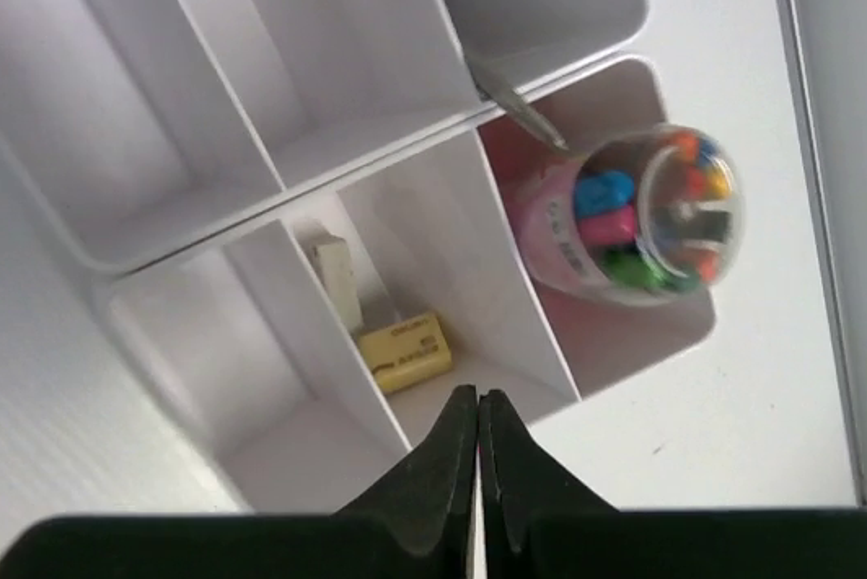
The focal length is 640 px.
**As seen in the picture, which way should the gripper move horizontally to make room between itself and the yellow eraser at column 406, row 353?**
Right.

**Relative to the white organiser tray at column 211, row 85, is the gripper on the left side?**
No.

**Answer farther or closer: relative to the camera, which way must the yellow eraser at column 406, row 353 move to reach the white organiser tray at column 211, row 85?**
Closer.

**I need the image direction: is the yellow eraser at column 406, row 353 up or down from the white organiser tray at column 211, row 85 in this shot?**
Down.

